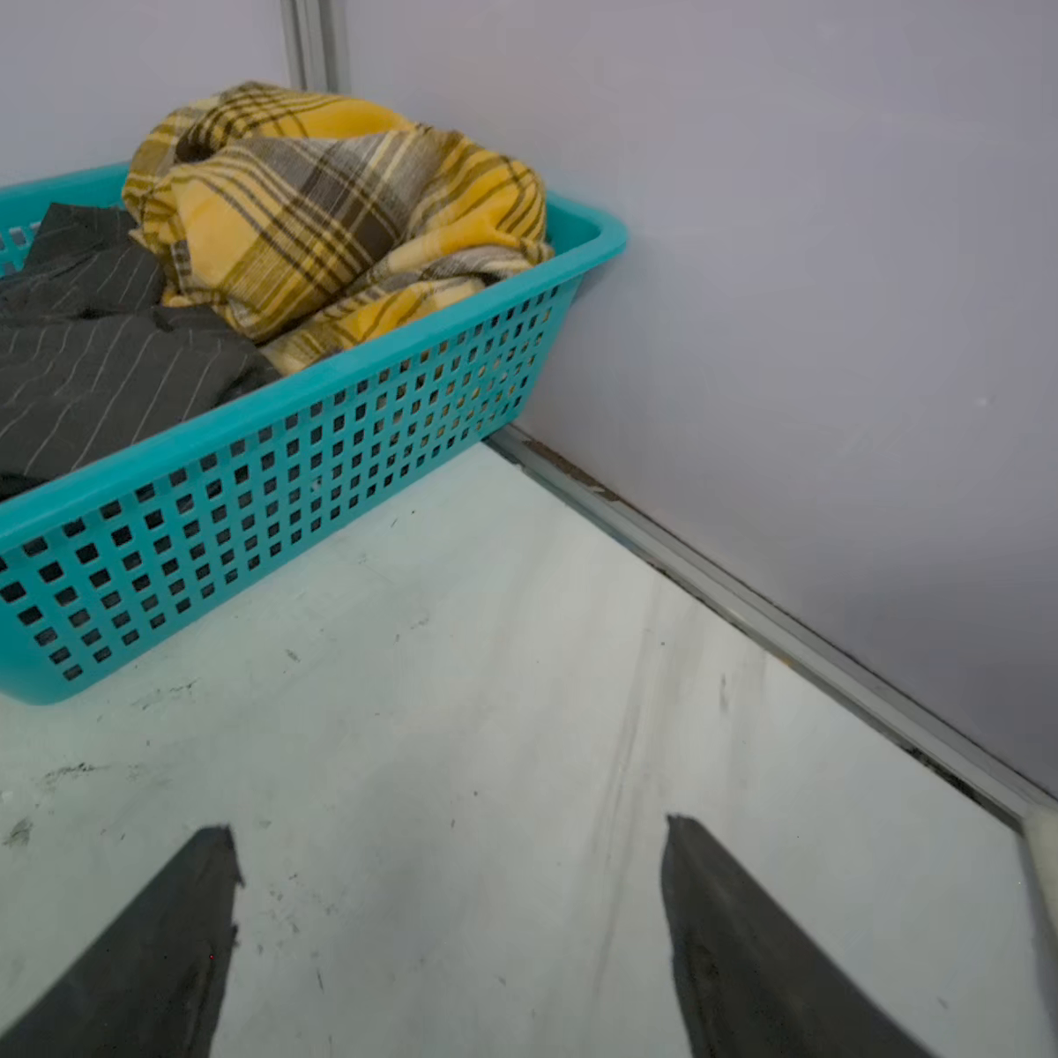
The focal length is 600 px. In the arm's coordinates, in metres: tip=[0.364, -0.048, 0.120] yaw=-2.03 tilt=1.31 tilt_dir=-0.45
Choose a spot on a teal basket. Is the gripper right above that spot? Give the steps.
Teal basket: pixel (53, 585)
Going straight down, the gripper lands at: (449, 1013)
Error right in the image ≈ -0.117 m
Error up in the image ≈ 0.086 m
Image right, in the arm's axes = (cos(yaw), sin(yaw)) = (cos(-2.03), sin(-2.03)) = (-0.443, -0.896)
Image up, in the arm's axes = (-sin(yaw), cos(yaw)) = (0.896, -0.443)
Move = error right * image right + error up * image up = -0.117 * (-0.443, -0.896) + 0.086 * (0.896, -0.443) = (0.129, 0.067) m
New position = tip + move = (0.364, -0.048) + (0.129, 0.067) = (0.493, 0.019) m
Length of the move = sqrt(0.129^2 + 0.067^2) = 0.145 m
Lined up (within 0.02 m)? 0.145 >= 0.02, so no
